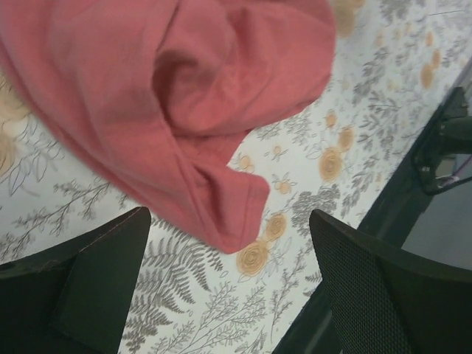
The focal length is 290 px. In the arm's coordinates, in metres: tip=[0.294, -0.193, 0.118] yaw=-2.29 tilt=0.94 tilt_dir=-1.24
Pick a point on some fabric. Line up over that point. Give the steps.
Fabric: at (133, 96)
Spot straight below the gripper: (169, 195)
Gap right in the image ≈ -0.039 m
Gap up in the image ≈ 0.060 m
Image right, in the arm's axes = (cos(yaw), sin(yaw)) = (cos(-2.29), sin(-2.29)) = (-0.659, -0.752)
Image up, in the arm's axes = (-sin(yaw), cos(yaw)) = (0.752, -0.659)
Move = gap right × image right + gap up × image up = -0.039 × (-0.659, -0.752) + 0.060 × (0.752, -0.659) = (0.071, -0.010) m
Goal = tip + move = (0.294, -0.193) + (0.071, -0.010) = (0.365, -0.203) m
Length of the move = √(0.071² + (-0.010)²) = 0.072 m
Lined up already (within 0.02 m)? 0.072 ≥ 0.02, so no
